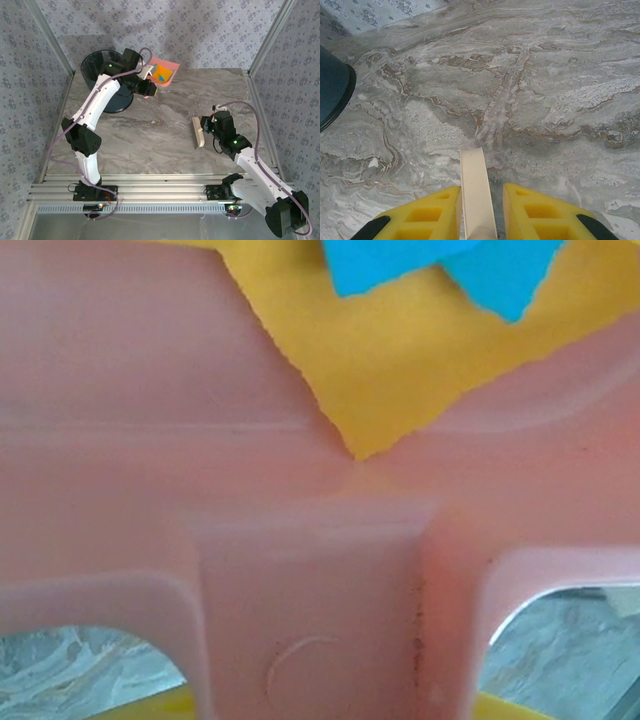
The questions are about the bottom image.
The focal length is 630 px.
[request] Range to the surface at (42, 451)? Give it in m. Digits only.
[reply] 0.075
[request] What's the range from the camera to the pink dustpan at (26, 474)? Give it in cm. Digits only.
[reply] 7.0
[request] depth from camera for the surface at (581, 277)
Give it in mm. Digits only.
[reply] 82
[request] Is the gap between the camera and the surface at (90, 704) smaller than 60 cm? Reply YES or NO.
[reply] YES
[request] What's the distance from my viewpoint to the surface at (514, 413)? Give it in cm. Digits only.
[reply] 8.5
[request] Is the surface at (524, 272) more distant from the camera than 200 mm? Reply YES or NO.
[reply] NO
